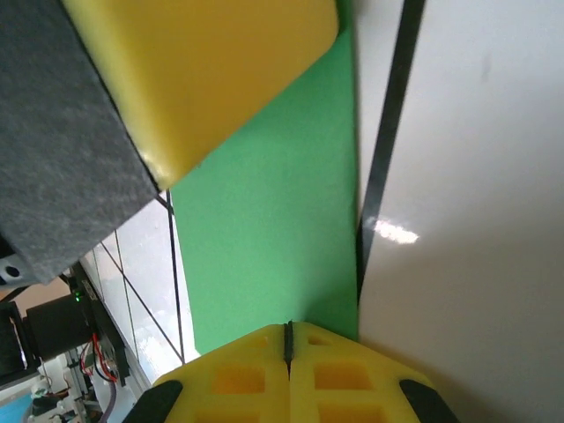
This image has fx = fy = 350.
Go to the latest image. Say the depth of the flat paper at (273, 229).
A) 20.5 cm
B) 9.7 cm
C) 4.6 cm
B
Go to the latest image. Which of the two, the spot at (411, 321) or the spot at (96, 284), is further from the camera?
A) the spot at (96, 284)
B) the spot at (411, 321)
A
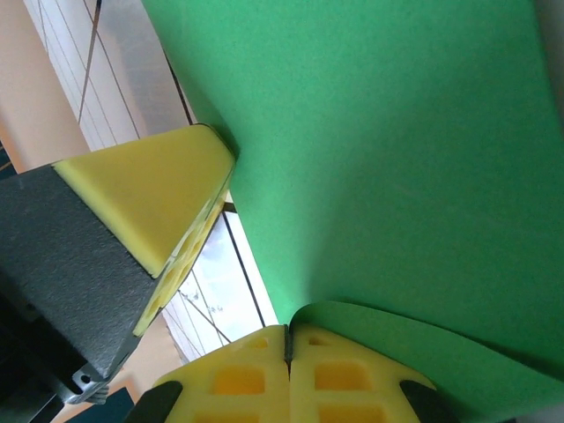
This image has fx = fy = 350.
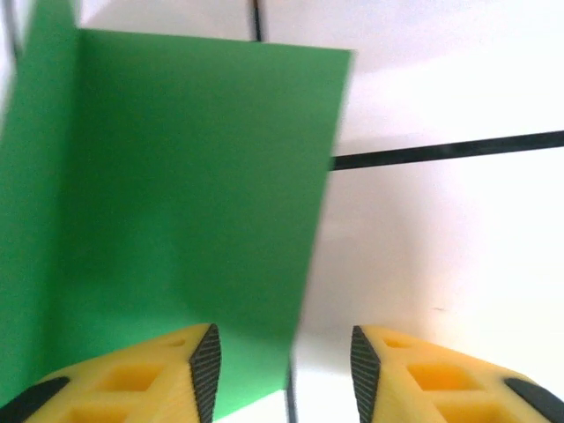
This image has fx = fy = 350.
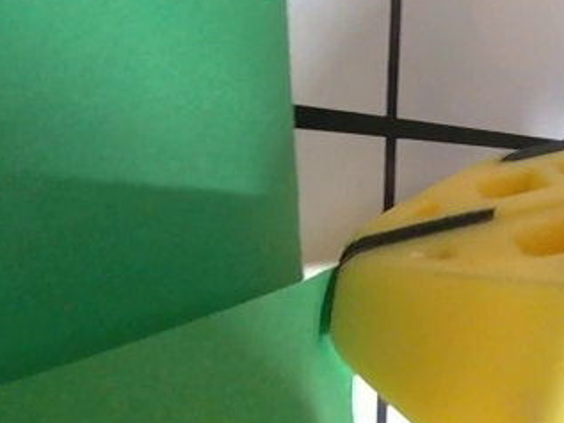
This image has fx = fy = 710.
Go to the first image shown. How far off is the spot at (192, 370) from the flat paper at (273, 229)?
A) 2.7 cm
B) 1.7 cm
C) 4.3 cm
C
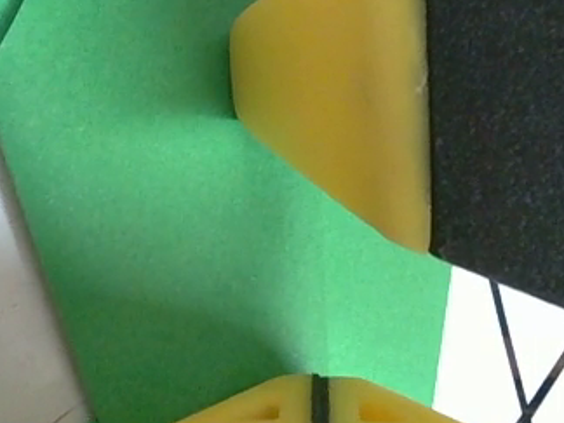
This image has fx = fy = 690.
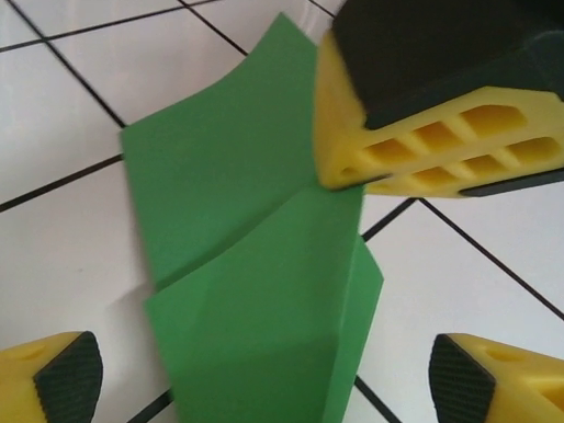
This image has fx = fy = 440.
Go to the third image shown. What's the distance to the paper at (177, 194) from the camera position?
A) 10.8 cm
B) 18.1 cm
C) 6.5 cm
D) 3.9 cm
A
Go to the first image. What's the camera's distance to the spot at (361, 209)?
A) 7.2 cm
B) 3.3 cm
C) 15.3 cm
A
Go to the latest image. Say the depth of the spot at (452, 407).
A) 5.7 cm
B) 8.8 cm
B
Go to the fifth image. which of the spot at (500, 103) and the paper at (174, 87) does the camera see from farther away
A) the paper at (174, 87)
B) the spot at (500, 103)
A
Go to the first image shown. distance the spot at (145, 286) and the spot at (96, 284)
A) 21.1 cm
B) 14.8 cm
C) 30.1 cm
A
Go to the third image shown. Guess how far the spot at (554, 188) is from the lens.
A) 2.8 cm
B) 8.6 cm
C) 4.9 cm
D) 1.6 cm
B
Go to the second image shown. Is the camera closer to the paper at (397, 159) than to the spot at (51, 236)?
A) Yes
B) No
A
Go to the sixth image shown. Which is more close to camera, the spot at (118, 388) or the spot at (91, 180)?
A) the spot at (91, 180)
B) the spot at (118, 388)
B
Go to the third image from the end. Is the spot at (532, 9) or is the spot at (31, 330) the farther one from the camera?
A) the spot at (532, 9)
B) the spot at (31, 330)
A
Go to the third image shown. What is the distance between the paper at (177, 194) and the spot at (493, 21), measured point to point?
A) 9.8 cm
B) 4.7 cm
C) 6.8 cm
A
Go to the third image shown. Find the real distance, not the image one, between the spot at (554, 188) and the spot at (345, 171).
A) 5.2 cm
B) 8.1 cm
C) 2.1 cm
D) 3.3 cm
A
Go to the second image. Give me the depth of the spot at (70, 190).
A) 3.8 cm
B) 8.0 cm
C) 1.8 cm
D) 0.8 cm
B
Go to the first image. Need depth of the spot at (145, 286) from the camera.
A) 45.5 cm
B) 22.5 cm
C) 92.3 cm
B
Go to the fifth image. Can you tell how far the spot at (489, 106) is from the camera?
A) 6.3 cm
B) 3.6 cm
A
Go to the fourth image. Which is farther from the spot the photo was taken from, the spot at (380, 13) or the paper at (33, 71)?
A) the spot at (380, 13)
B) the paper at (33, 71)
A
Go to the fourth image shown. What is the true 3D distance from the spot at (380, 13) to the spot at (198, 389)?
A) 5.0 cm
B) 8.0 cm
B
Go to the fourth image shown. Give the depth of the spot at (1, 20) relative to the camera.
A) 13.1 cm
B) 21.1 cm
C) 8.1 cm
C
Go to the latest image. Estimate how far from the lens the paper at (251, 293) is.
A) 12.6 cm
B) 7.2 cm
A
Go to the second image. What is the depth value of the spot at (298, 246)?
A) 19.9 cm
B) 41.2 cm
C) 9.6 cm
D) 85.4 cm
C
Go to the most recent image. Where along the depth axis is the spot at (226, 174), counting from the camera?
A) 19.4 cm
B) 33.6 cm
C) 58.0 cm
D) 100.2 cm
A
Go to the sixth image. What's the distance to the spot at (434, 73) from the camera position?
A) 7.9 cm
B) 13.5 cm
A
